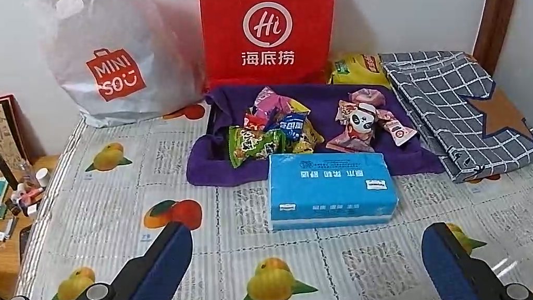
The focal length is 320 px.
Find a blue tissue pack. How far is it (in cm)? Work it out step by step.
Pixel: (313, 189)
Edges: (269, 192), (395, 189)
Apparent size = √((395 - 269)² + (192 - 189)²) = 126 px
Actual size ≈ 15.4 cm
Distance = focal length · actual size / apparent size = 320 · 15.4 / 126 = 39.1 cm
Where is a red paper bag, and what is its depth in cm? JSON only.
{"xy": [264, 6], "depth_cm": 50.3}
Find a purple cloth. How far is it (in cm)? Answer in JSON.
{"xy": [209, 168], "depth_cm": 43.0}
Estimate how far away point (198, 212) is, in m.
0.405
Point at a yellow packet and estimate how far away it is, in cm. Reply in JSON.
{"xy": [351, 69], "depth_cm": 64.6}
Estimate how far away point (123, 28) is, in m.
0.412
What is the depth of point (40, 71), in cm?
56.3
